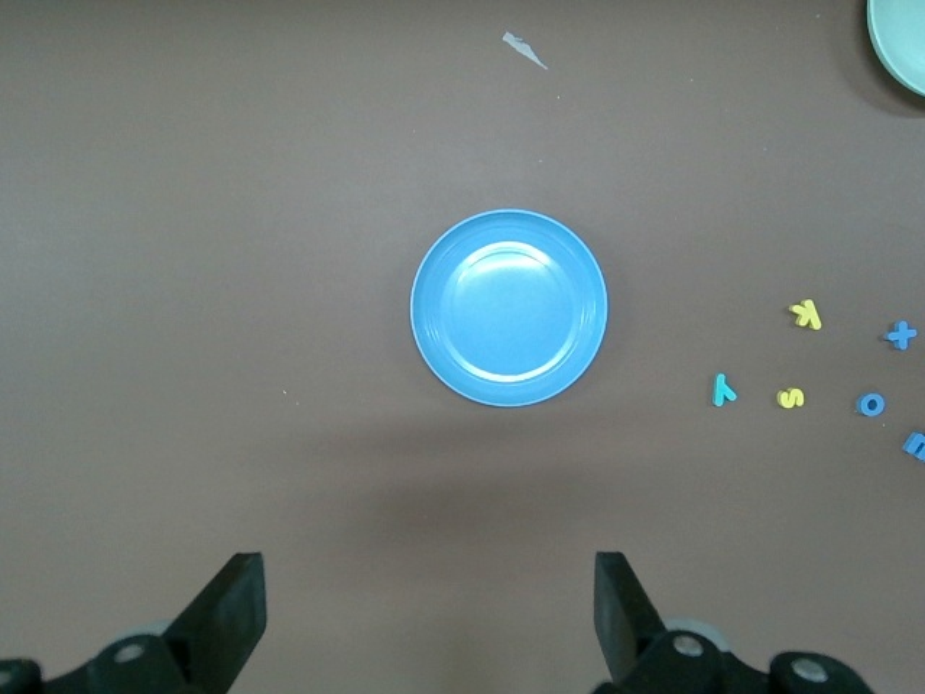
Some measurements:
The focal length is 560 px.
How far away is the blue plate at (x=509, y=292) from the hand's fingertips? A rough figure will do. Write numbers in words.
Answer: forty-three centimetres
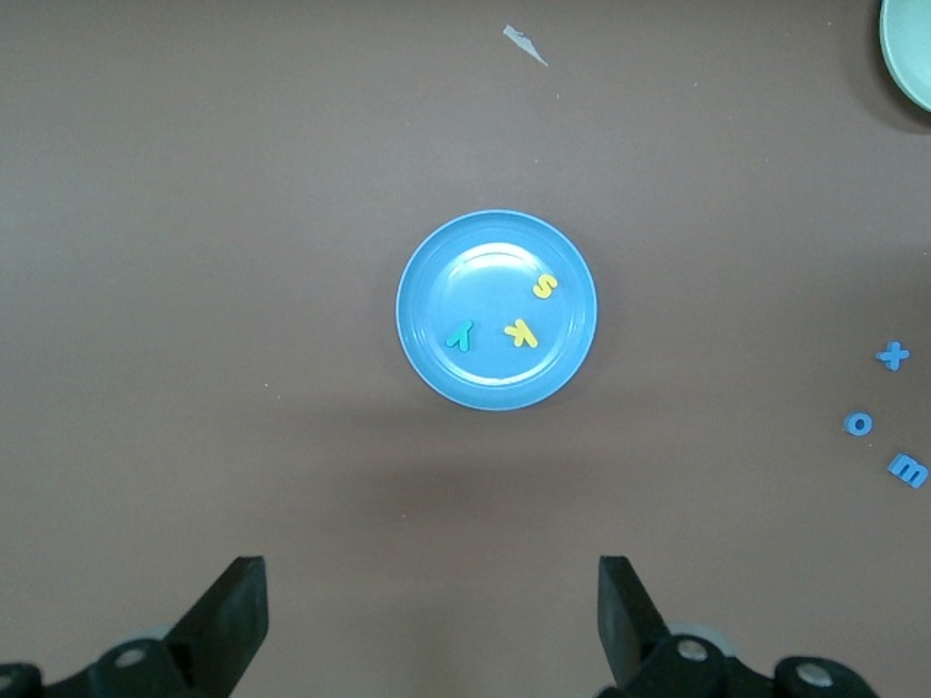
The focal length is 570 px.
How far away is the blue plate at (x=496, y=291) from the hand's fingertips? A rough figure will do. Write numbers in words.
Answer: forty-three centimetres
